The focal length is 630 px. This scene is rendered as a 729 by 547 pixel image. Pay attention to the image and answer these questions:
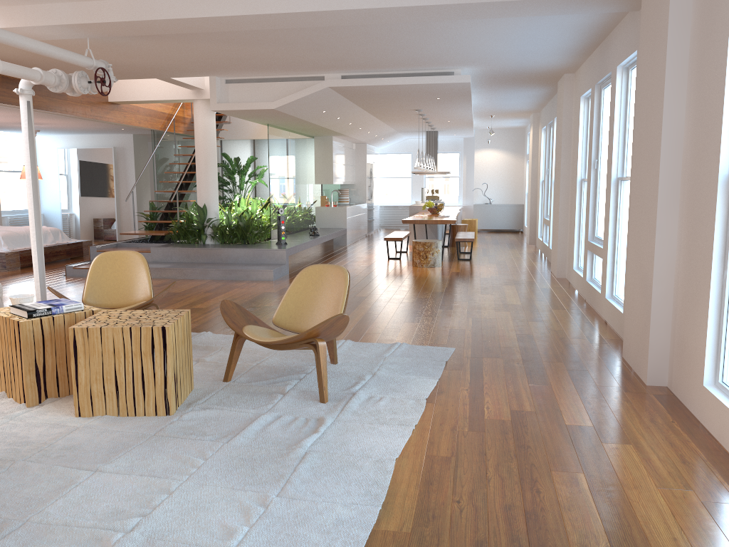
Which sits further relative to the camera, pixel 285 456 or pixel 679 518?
pixel 285 456

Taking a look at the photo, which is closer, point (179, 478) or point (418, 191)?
point (179, 478)

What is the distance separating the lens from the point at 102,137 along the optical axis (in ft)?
44.0

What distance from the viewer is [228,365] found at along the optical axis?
13.5ft

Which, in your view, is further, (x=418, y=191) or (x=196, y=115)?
(x=418, y=191)

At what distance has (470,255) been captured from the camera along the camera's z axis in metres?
10.7

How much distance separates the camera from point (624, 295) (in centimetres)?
525

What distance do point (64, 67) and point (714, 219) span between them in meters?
7.32

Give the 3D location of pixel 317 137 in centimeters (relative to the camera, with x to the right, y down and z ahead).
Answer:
(-97, -281, 1309)

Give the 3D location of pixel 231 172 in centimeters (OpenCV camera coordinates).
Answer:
(-272, -207, 1286)

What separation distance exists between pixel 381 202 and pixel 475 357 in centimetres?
1379

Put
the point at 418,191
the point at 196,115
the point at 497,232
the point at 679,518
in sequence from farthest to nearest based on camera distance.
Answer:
the point at 418,191
the point at 497,232
the point at 196,115
the point at 679,518

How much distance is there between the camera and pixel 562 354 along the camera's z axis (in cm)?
481

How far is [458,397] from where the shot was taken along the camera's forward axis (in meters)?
3.85

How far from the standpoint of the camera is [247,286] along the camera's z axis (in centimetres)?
805

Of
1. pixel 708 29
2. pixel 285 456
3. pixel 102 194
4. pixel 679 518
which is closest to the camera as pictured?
pixel 679 518

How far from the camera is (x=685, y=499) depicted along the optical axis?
8.54 ft

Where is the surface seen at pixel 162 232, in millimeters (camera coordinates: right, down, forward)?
(-3234, -656, 10116)

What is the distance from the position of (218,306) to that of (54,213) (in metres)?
8.99

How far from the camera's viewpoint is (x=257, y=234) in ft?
31.9

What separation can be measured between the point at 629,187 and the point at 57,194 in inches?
484

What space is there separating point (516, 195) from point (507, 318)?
11469 mm

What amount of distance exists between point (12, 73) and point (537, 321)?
16.7 ft
